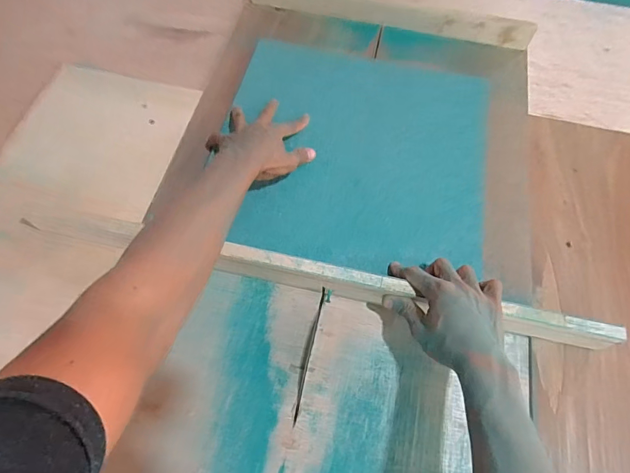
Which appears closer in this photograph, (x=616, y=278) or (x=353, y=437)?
(x=353, y=437)

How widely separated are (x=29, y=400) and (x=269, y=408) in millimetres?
309

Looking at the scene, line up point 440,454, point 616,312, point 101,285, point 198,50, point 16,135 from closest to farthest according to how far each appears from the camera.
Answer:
point 101,285 → point 440,454 → point 616,312 → point 16,135 → point 198,50

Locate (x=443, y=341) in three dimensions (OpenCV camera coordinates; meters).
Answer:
(0.129, 0.104, 0.391)

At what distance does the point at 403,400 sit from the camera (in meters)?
0.461

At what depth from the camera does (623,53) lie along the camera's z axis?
2.366ft

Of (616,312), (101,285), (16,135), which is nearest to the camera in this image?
(101,285)

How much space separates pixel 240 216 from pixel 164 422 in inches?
10.05

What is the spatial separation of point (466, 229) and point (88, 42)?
2.297 feet

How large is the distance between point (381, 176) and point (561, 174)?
28.3cm

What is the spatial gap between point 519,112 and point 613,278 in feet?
0.959

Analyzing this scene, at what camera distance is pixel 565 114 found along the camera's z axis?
650 millimetres

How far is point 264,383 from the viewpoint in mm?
466

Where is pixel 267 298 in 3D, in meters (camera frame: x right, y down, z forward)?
(-0.061, 0.079, 0.510)

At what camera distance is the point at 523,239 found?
543 mm

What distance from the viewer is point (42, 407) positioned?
0.600 ft

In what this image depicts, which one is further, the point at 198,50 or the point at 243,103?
the point at 198,50

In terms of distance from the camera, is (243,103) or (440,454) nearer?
(440,454)

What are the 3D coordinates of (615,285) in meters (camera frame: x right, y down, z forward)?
(0.404, 0.066, 0.519)

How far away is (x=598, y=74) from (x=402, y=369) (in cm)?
65.0

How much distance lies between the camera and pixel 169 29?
718mm

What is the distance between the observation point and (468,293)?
0.419 m

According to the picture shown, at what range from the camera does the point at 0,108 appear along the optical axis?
2.000ft
